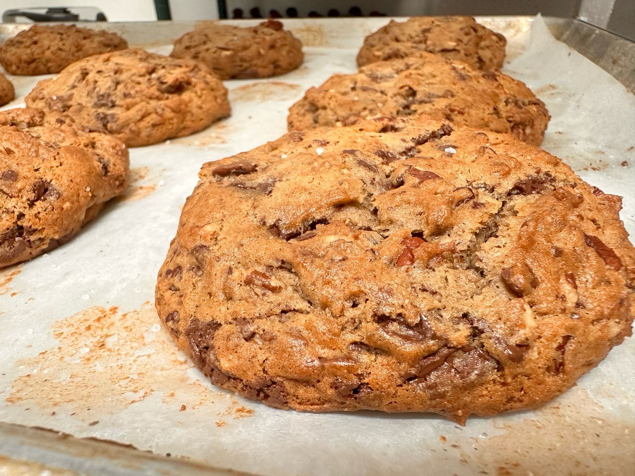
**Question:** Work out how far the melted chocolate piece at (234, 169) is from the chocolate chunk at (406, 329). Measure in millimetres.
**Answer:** Approx. 76 millimetres.

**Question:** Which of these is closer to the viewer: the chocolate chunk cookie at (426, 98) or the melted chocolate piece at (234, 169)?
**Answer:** The melted chocolate piece.

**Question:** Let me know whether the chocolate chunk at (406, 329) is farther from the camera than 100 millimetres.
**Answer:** Yes.

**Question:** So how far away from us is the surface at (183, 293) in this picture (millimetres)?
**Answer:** Approx. 183 millimetres.

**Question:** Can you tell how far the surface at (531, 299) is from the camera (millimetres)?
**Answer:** Approx. 161 millimetres.

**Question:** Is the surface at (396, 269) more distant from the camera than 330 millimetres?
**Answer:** No.

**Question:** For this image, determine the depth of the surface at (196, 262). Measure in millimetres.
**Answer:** Approx. 187 millimetres.

